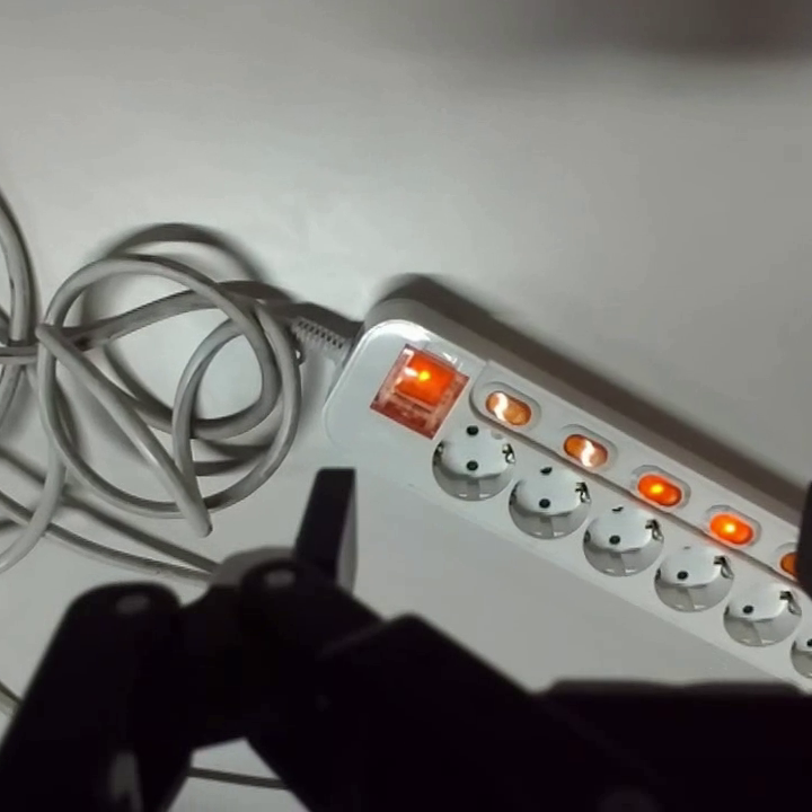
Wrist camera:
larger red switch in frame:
Yep
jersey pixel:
Jersey not visible
